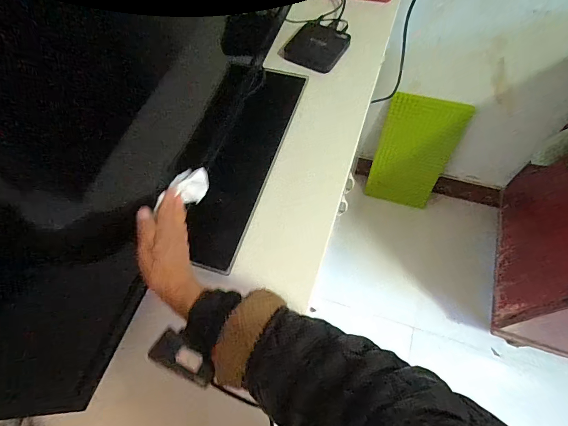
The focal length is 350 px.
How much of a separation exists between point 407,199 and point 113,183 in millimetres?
1012

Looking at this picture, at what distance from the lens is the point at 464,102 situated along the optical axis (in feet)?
3.379

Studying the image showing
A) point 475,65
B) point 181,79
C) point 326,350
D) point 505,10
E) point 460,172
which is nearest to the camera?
point 326,350

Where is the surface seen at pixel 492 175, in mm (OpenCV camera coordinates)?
(675, -120, 1125)

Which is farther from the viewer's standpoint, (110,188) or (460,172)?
(460,172)

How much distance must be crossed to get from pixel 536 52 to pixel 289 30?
61.8 cm

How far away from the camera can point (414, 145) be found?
1165 millimetres

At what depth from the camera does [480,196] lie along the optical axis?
118.5 centimetres

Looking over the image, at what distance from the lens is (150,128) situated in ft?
2.258

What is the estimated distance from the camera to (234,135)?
584 mm

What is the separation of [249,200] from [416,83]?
72.5 cm

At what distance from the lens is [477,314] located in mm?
1289

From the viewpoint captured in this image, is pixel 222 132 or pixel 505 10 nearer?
pixel 222 132

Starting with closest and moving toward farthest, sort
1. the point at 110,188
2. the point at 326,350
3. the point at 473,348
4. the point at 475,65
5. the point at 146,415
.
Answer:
the point at 326,350 < the point at 146,415 < the point at 110,188 < the point at 475,65 < the point at 473,348

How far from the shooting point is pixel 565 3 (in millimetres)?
739

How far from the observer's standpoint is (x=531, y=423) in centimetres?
107.8

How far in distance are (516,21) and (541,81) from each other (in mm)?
182

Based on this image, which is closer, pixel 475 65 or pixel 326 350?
pixel 326 350

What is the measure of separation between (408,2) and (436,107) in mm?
355

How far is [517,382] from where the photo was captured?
3.396 feet

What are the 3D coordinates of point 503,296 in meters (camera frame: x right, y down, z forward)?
(0.614, 0.235, 0.971)

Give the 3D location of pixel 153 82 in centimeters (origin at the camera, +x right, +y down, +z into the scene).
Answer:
(-26.3, -26.2, 68.9)

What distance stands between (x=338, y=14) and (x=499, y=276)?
82.9cm
